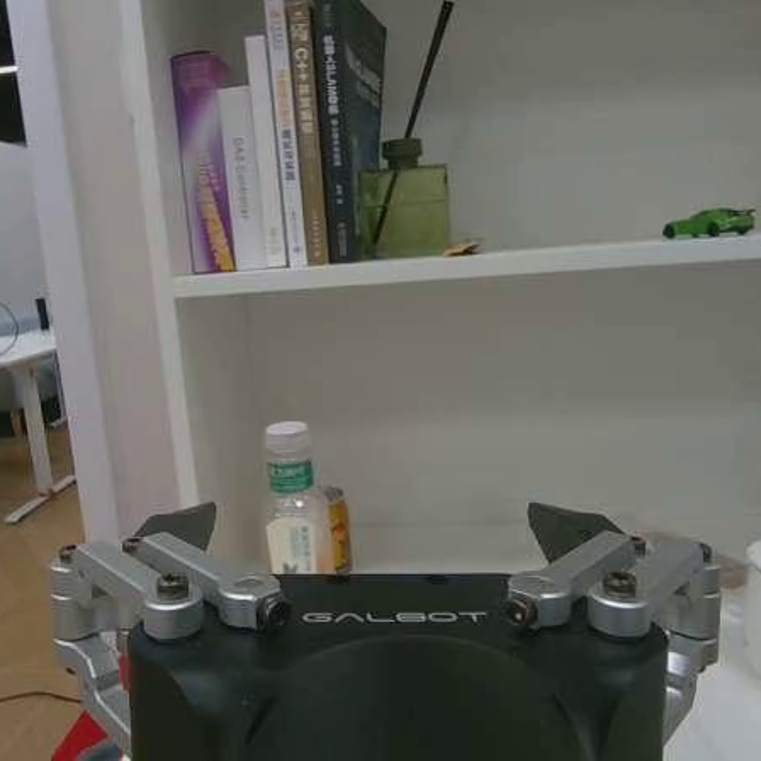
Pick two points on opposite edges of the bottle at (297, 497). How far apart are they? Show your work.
Actual size ~ 4.7 cm
Edge pixels: (272, 497), (323, 497)
Apparent size = 323 - 272 = 51 px
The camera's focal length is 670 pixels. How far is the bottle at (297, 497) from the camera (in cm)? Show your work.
Depth = focal length * actual size / apparent size = 670 * 4.7 / 51 = 61.7 cm
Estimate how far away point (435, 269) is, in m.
0.569
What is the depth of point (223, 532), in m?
0.703
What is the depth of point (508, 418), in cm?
82.6
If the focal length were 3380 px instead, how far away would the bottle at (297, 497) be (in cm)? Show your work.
Depth = focal length * actual size / apparent size = 3380 * 4.7 / 51 = 311.5 cm
